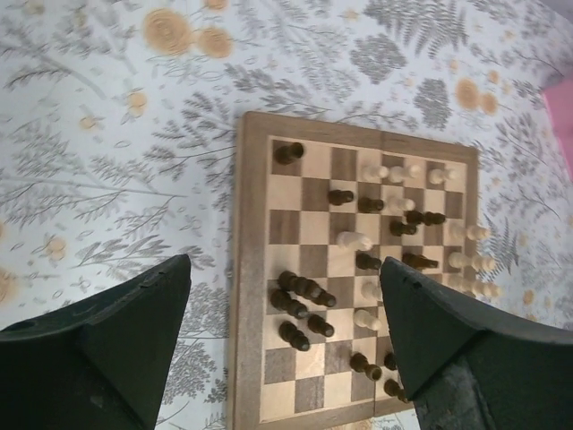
[request] With the gripper held still, would the floral cloth seen at <126, 93> need to move right to line up with it?
[reply] Yep.
[request] On screen, must the floral cloth seen at <126, 93> move down or up to reach the board seen at <283, 387>?
[reply] Down.
[request] Judging by the photo, is the floral cloth seen at <126, 93> more to the left or more to the right than the board seen at <283, 387>?
[reply] Left.
